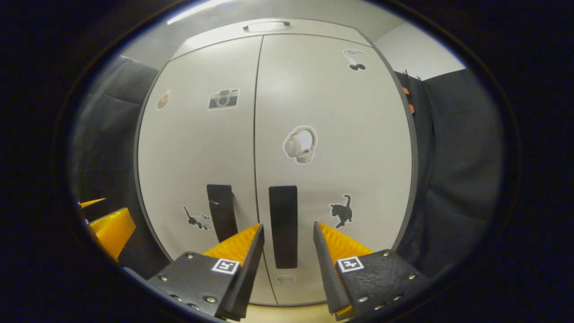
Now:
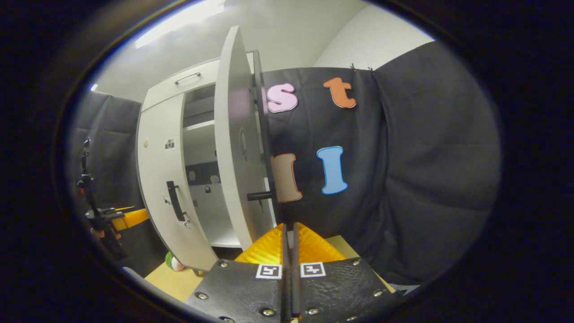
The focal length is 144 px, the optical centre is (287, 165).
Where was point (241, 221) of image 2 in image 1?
moved
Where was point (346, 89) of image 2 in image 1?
[406, 94]
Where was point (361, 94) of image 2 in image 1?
[416, 102]
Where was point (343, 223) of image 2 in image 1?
hidden
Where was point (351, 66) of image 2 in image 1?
[405, 72]
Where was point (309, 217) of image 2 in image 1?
hidden
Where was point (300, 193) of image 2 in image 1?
hidden
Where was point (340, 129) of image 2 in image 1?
hidden
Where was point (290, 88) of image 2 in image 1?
hidden
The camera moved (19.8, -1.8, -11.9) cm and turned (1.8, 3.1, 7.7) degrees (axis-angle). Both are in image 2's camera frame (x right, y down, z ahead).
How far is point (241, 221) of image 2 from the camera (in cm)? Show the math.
Match in image 1: it moved, so can't triangulate
Estimated depth ≈ 9.9 cm
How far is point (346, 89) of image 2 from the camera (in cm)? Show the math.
Match in image 1: (406, 94)
Lens distortion: too large to triangulate
Estimated depth ≈ 62.6 cm
